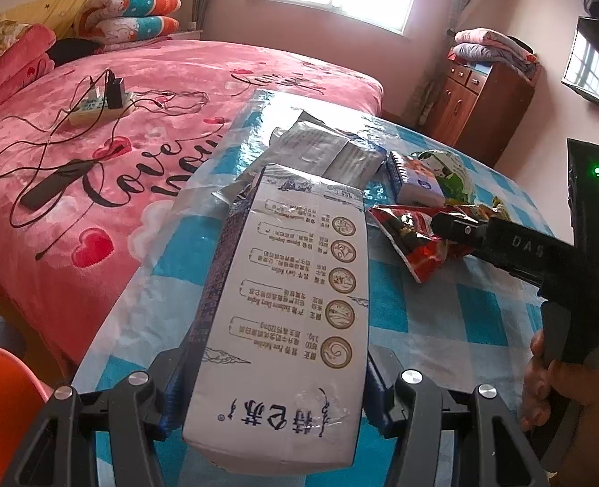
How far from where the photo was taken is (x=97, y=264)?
0.22 m

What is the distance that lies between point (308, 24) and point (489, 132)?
5.962 ft

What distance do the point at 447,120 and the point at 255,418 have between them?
6.577 ft

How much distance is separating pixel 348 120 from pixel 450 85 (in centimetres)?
188.7

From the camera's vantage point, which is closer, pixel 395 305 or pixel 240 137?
pixel 395 305

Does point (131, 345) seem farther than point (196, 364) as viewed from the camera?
Yes

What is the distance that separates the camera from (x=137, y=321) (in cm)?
12.7

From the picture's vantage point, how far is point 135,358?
112mm

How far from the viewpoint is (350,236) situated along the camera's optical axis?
117 mm

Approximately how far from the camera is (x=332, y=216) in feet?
0.40

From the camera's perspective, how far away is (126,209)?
11.49 inches

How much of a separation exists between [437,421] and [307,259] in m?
0.07

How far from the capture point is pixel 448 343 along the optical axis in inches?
6.38

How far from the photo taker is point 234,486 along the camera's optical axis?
8.2 cm

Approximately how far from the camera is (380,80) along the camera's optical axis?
2122 mm

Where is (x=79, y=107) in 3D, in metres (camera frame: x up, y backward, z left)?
(0.346, -0.444, 0.524)

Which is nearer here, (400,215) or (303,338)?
(303,338)

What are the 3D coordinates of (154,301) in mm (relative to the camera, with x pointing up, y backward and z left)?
(-33, -137, 82)

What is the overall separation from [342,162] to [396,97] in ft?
8.26

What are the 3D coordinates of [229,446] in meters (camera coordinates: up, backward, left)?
(-0.056, -0.058, 0.018)

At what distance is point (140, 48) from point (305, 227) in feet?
5.84

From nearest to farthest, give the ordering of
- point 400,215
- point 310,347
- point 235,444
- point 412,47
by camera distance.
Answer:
1. point 235,444
2. point 310,347
3. point 400,215
4. point 412,47

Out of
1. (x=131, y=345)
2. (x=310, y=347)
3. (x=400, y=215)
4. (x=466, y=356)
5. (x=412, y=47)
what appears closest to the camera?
(x=310, y=347)
